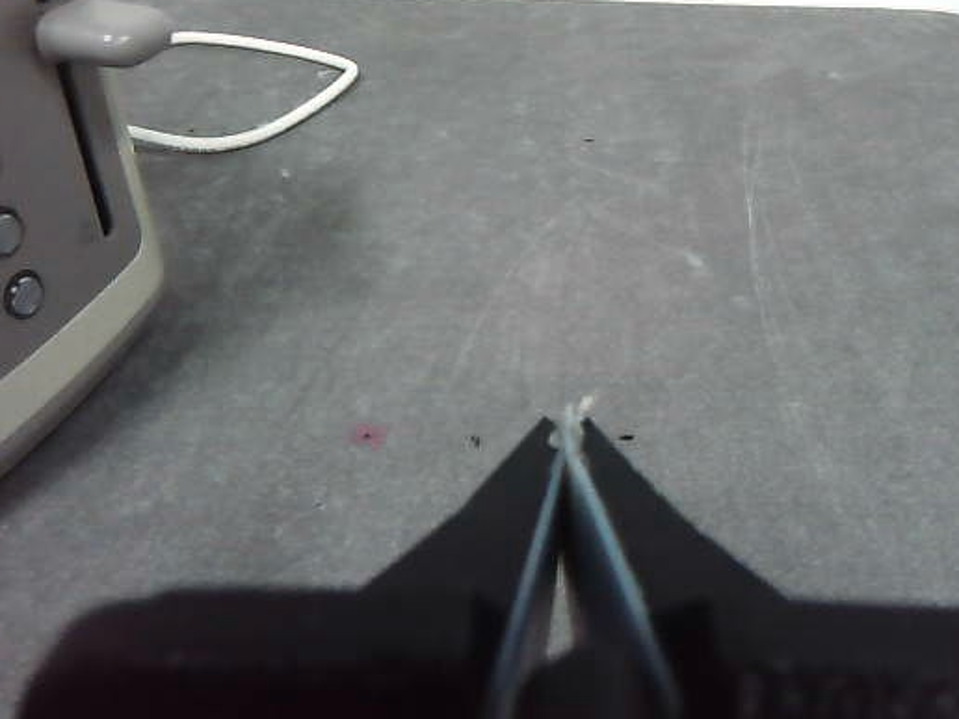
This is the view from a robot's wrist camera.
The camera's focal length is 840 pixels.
With respect to the fingers, the button at pixel (106,30) is located on the left.
Projected onto the approach axis, the distance from the fingertips to the button at pixel (106,30) comes to 5 inches.
